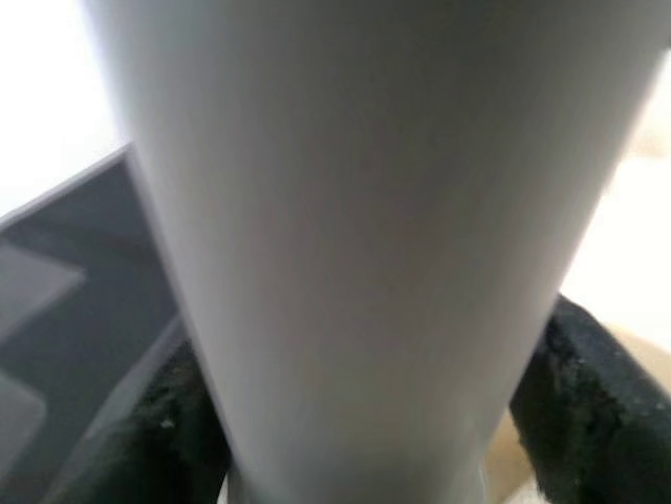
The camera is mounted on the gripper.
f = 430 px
Input: I want to know how far the point at column 559, row 411 is from the camera.
Output: Approximately 63 millimetres.
Input: The point at column 541, row 400 vs the point at column 350, row 83, which is nearer the lens?
Output: The point at column 350, row 83.
Input: What's the camera's distance to the point at column 233, row 429?
Output: Approximately 65 millimetres.
Input: Depth estimate for the point at column 404, row 30, please.
Output: Approximately 36 millimetres.
Input: Distance of the point at column 521, row 77 from the lens?
Output: Approximately 39 millimetres.
Input: What's the distance to the point at column 553, row 58 from the camera position?
Output: Approximately 38 millimetres.
Input: I'm wondering how far the point at column 350, row 83 is from the point at column 521, row 77.
Output: Approximately 16 millimetres.
